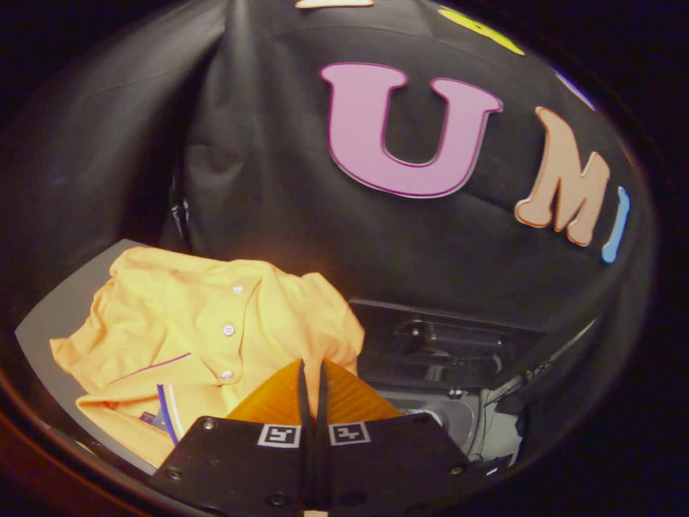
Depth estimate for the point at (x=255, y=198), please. 46.4 cm
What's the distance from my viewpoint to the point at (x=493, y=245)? 41.5 cm
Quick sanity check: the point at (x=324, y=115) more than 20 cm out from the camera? yes
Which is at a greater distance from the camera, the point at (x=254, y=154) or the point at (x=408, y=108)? the point at (x=254, y=154)
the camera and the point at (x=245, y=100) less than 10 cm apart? no
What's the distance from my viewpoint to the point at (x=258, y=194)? 45.8 cm
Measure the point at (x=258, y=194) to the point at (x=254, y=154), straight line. 9.9 cm
